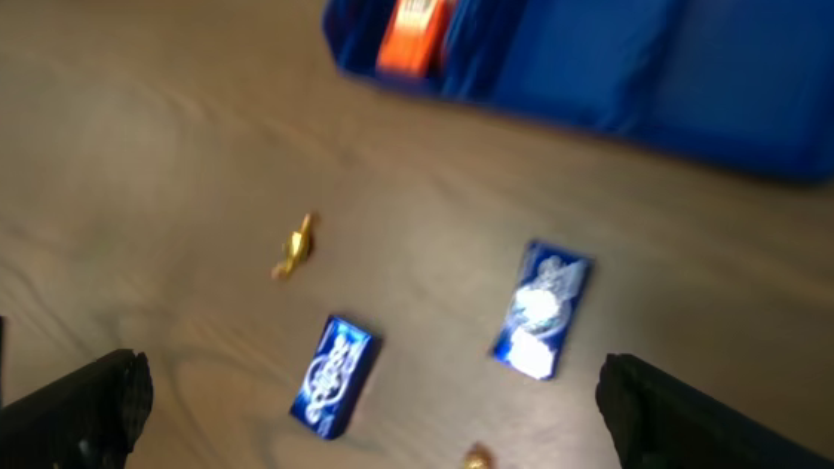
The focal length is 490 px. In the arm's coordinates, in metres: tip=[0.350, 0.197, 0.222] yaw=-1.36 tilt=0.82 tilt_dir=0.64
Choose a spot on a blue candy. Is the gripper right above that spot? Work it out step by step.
Blue candy: at (539, 310)
Spot straight below the gripper: (526, 338)
Offset right in the image ≈ 0.008 m
Offset up in the image ≈ 0.017 m
Image right, in the arm's axes = (cos(yaw), sin(yaw)) = (cos(-1.36), sin(-1.36)) = (0.209, -0.978)
Image up, in the arm's axes = (-sin(yaw), cos(yaw)) = (0.978, 0.209)
Move = offset right · image right + offset up · image up = 0.008 · (0.209, -0.978) + 0.017 · (0.978, 0.209) = (0.018, -0.004) m
New position = tip + move = (0.350, 0.197) + (0.018, -0.004) = (0.368, 0.193) m
Distance to move = √(0.018² + (-0.004)²) = 0.018 m
Lined up (within 0.02 m)? 0.018 < 0.02, so yes
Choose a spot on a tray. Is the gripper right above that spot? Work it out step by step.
Tray: at (649, 37)
Spot straight below the gripper: (526, 338)
Offset right in the image ≈ 0.082 m
Offset up in the image ≈ 0.189 m
Image right, in the arm's axes = (cos(yaw), sin(yaw)) = (cos(-1.36), sin(-1.36)) = (0.209, -0.978)
Image up, in the arm's axes = (-sin(yaw), cos(yaw)) = (0.978, 0.209)
Move = offset right · image right + offset up · image up = 0.082 · (0.209, -0.978) + 0.189 · (0.978, 0.209) = (0.202, -0.041) m
New position = tip + move = (0.350, 0.197) + (0.202, -0.041) = (0.552, 0.156) m
Distance to move = √(0.202² + (-0.041)²) = 0.206 m
Lined up (within 0.02 m)? 0.206 ≥ 0.02, so no
